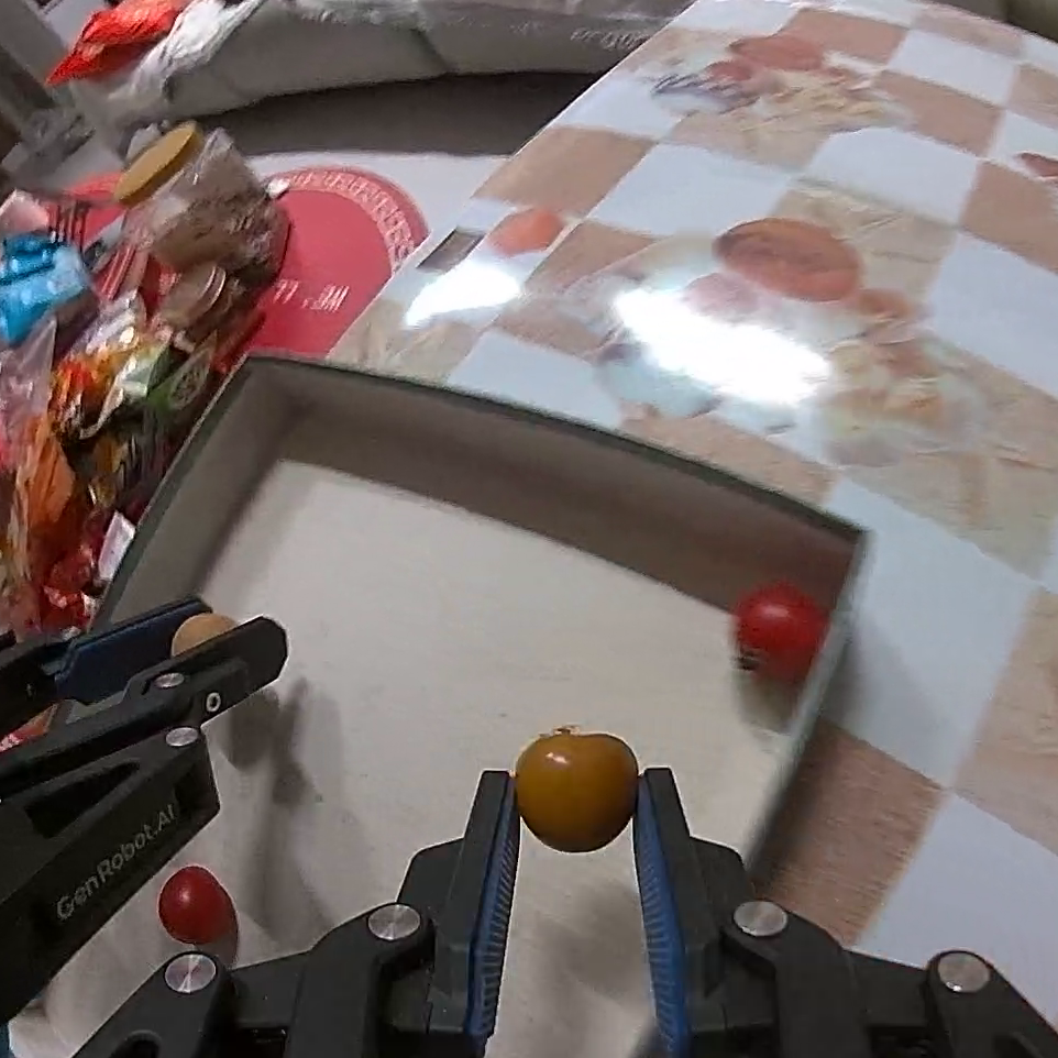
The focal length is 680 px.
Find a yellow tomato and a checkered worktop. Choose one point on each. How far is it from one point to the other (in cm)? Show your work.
Yellow tomato: pixel (575, 792), depth ~ 10.9 cm
Checkered worktop: pixel (974, 335), depth ~ 17.9 cm
Gap in the image plane ~ 17.9 cm
Depth gap = 17.9 - 10.9 = 7.0 cm
Distance = sqrt(gap in the image plane**2 + depth gap**2) = sqrt(17.9**2 + 7.0**2) = 19.2 cm
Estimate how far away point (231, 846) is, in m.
0.186
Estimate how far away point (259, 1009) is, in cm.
6.2
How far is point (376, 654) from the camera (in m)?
0.193
